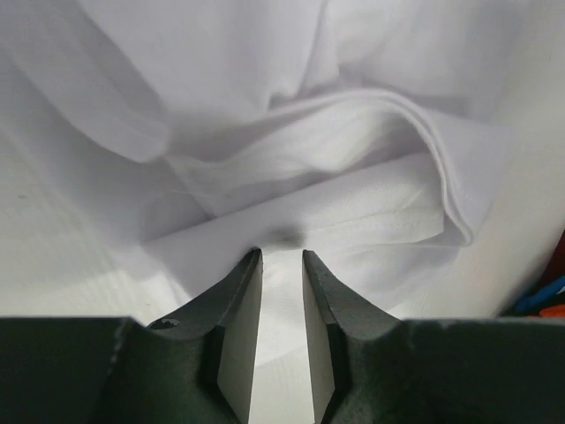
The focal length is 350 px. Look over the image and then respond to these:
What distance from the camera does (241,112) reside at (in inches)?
4.98

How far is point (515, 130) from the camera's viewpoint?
215mm

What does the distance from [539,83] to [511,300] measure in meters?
0.333

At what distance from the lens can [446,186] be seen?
0.656ft

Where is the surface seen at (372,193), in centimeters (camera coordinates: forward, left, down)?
(17.4, -4.7, -1.5)

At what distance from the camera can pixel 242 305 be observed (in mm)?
91

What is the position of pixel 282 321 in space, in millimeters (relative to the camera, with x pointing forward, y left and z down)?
(224, -2, 63)

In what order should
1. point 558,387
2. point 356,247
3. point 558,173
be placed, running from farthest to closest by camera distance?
point 558,173 → point 356,247 → point 558,387

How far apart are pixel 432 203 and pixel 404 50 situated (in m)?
0.094

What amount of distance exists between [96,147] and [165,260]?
0.057m

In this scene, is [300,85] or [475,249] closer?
[300,85]

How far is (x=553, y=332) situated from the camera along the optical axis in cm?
3.2

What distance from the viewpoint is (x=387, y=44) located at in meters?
0.138

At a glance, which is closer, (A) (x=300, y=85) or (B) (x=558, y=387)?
(B) (x=558, y=387)

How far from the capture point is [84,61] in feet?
0.337

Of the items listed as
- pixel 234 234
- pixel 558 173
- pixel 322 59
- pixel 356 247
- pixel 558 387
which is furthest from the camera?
pixel 558 173

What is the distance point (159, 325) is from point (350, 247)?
0.470 feet

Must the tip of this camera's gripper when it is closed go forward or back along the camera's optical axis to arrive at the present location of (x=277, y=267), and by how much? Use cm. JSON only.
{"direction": "forward", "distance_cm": 3.6}

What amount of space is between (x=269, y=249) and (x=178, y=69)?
94mm

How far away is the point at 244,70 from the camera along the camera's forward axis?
0.118 meters

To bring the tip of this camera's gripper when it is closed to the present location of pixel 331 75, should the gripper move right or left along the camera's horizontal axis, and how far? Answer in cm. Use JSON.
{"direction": "right", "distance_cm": 2.2}

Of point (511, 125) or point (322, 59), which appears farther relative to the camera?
point (511, 125)

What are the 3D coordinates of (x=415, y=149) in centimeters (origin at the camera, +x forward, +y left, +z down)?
(18.0, -7.1, -3.9)

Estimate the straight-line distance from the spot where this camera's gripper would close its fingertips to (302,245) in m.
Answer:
0.035

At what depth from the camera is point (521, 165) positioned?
0.246 metres

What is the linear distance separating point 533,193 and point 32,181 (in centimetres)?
33.8

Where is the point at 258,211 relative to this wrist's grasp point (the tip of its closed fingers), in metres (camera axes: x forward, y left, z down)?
(0.008, 0.008, -0.022)
